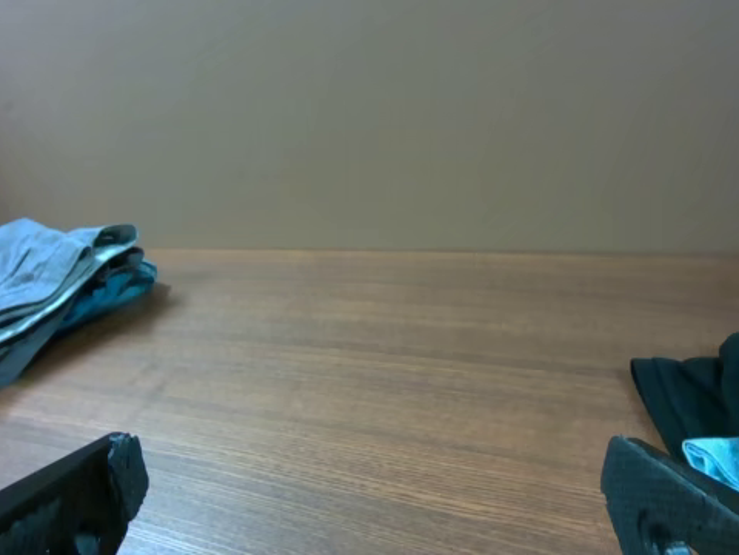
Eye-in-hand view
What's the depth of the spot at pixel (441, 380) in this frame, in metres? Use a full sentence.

Seen from the camera, the spot at pixel (441, 380) lies at a depth of 0.409 metres.

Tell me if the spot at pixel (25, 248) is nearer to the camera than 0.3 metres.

no

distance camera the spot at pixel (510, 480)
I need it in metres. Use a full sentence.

From the lens, the spot at pixel (510, 480) is about 0.311 metres away.

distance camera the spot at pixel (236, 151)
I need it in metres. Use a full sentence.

The camera sees the spot at pixel (236, 151) at a depth of 0.682 metres.

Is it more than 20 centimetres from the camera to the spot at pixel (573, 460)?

yes

